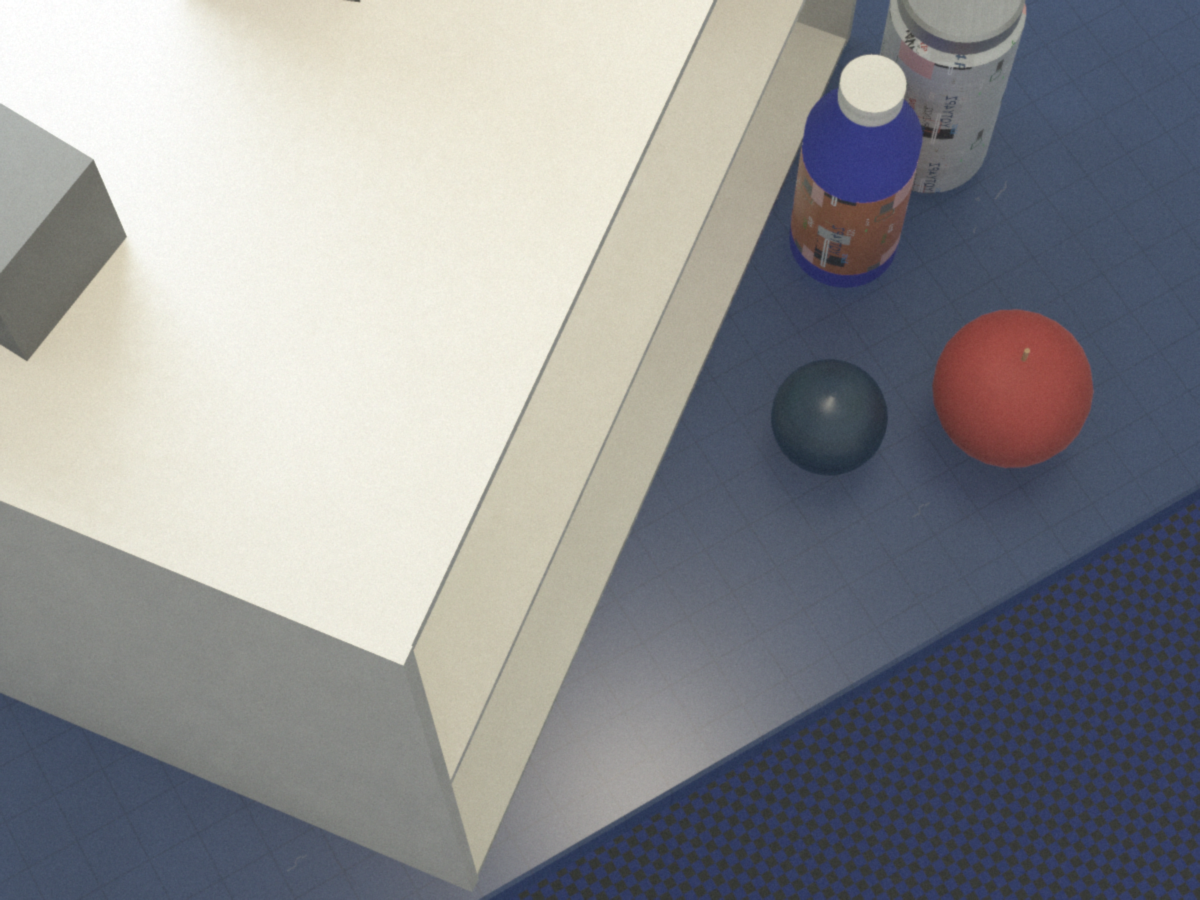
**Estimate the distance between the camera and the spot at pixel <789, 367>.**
1200 mm

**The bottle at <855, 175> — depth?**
1110 mm

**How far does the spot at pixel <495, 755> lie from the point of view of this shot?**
1121 mm

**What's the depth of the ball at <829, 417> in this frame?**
1131 mm

